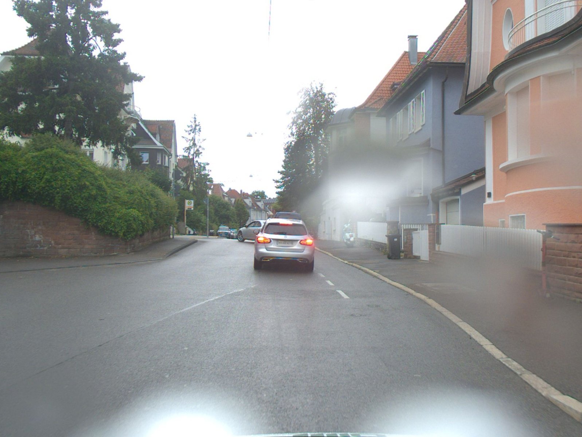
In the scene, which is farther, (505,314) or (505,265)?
(505,265)

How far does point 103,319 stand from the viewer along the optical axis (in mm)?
8815

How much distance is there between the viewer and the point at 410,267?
17656 mm

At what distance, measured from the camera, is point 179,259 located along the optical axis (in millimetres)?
20402

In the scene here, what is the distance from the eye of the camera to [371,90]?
42.4 meters

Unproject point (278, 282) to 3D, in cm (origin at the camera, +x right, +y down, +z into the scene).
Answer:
(-30, 144, 1395)

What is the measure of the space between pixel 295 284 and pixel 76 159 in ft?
41.7

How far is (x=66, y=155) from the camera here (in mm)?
22728

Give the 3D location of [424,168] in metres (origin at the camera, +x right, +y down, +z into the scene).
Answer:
(6.09, -2.19, 26.53)

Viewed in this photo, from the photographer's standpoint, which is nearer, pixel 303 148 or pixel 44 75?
pixel 44 75

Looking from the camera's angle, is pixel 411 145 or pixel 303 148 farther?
pixel 303 148

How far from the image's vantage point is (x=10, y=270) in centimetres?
1611

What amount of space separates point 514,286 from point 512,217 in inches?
143

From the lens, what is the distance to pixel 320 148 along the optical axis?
52.5m

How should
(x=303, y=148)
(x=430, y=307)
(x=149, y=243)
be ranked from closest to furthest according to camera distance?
(x=430, y=307) → (x=149, y=243) → (x=303, y=148)

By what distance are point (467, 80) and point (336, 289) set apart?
10.3 metres

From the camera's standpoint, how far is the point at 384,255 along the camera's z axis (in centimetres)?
2360

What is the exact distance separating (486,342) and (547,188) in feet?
26.7

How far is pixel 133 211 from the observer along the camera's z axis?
74.4ft

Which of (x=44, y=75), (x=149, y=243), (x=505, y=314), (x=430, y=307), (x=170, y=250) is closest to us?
(x=505, y=314)

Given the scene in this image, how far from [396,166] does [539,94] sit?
586 inches

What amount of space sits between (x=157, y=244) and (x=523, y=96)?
54.9ft

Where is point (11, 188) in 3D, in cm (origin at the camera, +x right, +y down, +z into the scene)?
(-1000, -103, 2136)
